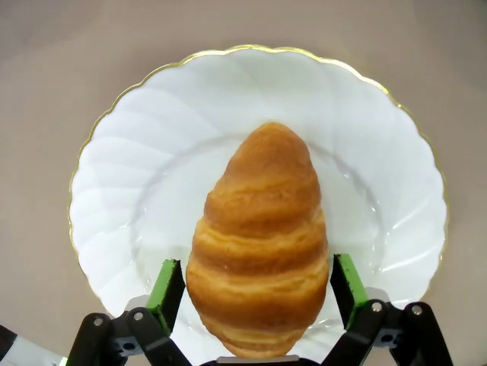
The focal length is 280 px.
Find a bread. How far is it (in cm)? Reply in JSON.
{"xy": [260, 244], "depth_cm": 10.2}
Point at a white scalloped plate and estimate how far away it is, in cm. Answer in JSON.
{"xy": [153, 152], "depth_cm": 11.9}
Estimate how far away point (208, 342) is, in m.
0.165
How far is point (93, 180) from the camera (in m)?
0.126
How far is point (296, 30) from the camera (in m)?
0.106
